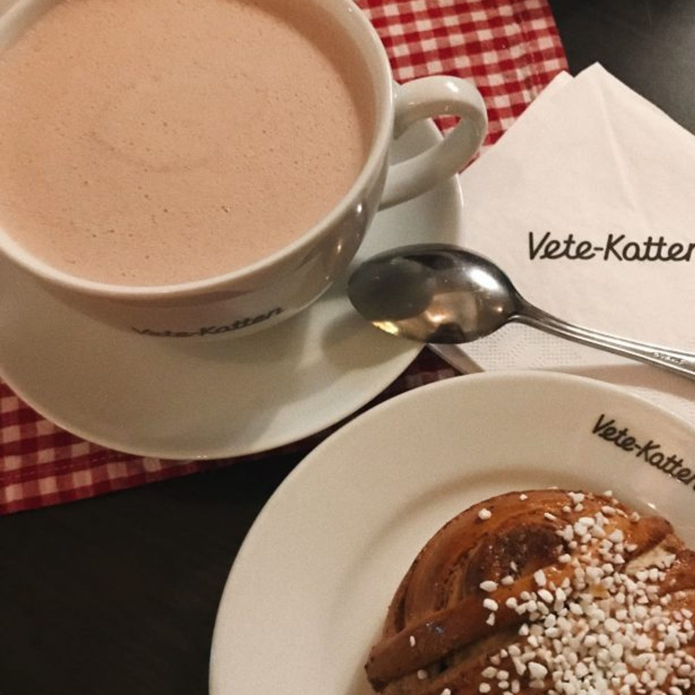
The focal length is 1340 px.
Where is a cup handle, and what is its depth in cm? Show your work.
Position in the image: (445, 150)
Edges: (393, 205), (460, 78)
Size in the image = sqrt((460 - 393)**2 + (205 - 78)**2) = 144 px
True size ~ 3.7 cm
Distance = focal length * true size / size in the image = 1340 * 3.7 / 144 = 34.4 cm
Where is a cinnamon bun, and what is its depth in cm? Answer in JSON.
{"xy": [560, 674], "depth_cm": 32.4}
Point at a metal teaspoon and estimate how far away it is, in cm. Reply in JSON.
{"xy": [494, 303], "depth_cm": 37.6}
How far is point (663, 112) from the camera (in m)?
0.412
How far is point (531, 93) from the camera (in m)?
0.415
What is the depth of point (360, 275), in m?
0.370
